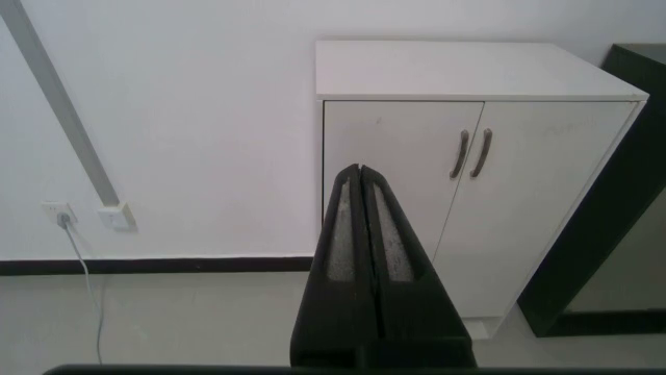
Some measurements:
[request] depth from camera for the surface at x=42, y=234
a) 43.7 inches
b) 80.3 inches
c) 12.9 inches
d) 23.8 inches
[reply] a) 43.7 inches
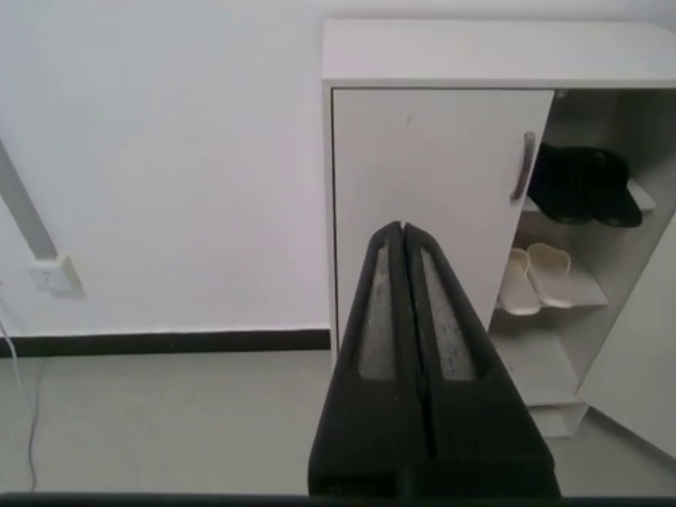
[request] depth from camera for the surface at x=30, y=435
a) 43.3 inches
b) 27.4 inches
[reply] a) 43.3 inches
